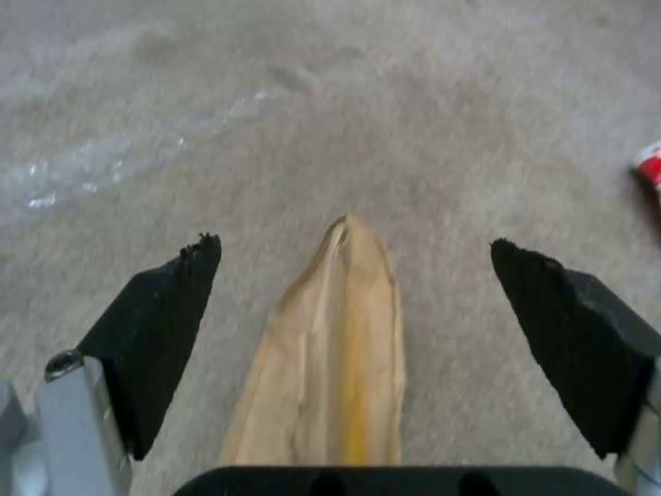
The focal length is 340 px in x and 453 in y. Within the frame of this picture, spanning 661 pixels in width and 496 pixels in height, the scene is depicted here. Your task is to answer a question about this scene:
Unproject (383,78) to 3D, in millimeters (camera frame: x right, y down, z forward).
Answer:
(62, -154, 403)

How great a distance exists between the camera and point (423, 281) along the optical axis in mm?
274

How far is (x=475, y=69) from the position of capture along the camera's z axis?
0.438 metres

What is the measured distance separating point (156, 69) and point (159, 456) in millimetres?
308

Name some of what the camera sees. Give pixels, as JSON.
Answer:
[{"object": "crumpled brown paper", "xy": [331, 357]}]

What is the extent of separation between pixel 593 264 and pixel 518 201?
2.94 inches

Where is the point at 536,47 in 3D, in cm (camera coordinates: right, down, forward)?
(29.5, -21.8, 48.3)

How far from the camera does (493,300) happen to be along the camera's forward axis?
273 mm

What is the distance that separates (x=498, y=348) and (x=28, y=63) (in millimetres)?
494

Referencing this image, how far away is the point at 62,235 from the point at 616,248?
18.89 inches

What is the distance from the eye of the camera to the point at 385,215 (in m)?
0.303

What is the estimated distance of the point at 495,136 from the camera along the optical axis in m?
0.375

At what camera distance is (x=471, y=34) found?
1.575 ft

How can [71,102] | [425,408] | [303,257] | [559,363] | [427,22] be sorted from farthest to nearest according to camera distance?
[427,22]
[71,102]
[303,257]
[425,408]
[559,363]

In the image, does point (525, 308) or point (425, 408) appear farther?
point (425, 408)

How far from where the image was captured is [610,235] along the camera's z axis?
1.057 ft

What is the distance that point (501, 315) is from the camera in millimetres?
266

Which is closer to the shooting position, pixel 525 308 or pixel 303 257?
pixel 525 308
